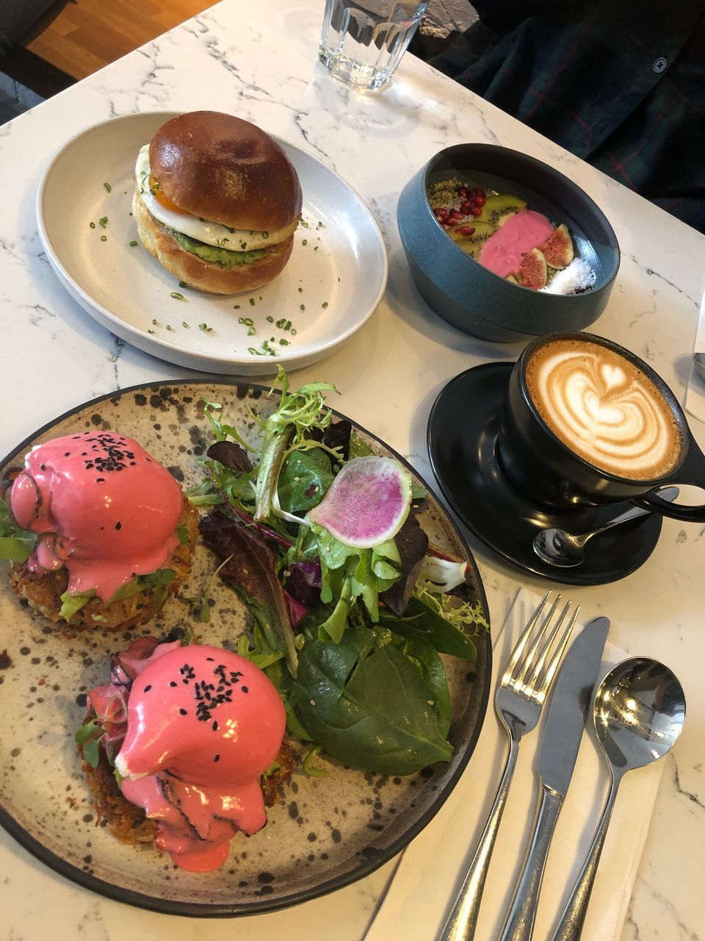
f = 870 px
* **the gray ceramic bowl at (485, 287) span across:** 0.147 meters
* **larger in reality the white ceramic plate at (150, 287) or the black saucer at (507, 506):** the white ceramic plate
* **closer to viewer the salad greens at (335, 590) vs the gray ceramic bowl at (485, 287):** the salad greens
* **approx. length of the salad greens at (335, 590):** 0.203 meters
* **depth of the black saucer at (507, 506):** 0.500 meters
